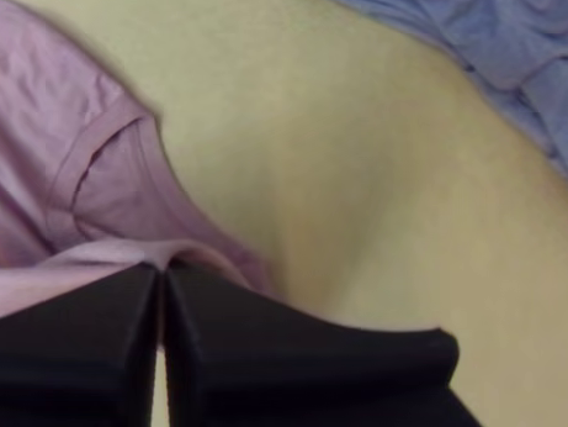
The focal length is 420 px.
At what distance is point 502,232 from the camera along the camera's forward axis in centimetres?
25.2

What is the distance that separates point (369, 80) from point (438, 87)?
0.156 feet

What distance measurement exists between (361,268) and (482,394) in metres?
0.131

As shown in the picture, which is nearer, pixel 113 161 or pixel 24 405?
pixel 24 405

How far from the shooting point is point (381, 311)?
0.825 ft

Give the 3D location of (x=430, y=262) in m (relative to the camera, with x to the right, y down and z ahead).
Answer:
(0.092, 0.031, 0.252)

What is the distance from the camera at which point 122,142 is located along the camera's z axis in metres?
0.255

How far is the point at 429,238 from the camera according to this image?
0.253 meters

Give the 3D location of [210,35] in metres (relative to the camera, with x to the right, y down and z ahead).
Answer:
(-0.045, -0.116, 0.258)

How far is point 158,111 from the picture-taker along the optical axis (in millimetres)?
256

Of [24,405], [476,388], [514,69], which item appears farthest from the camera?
[476,388]

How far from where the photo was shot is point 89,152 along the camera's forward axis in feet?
0.838

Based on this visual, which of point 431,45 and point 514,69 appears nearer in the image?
point 514,69

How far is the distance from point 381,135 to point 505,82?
3.46 inches

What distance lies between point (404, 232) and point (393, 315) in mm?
50

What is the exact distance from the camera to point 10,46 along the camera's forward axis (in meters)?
0.259

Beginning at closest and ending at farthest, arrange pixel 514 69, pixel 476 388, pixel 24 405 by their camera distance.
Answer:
1. pixel 24 405
2. pixel 514 69
3. pixel 476 388

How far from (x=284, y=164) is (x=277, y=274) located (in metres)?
0.065

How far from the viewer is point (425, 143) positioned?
0.834 feet

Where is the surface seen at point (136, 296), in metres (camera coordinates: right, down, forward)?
(-0.025, 0.015, 0.070)

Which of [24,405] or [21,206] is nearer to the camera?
[24,405]

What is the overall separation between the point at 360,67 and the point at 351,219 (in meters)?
0.094

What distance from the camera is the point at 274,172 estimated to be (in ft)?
0.836
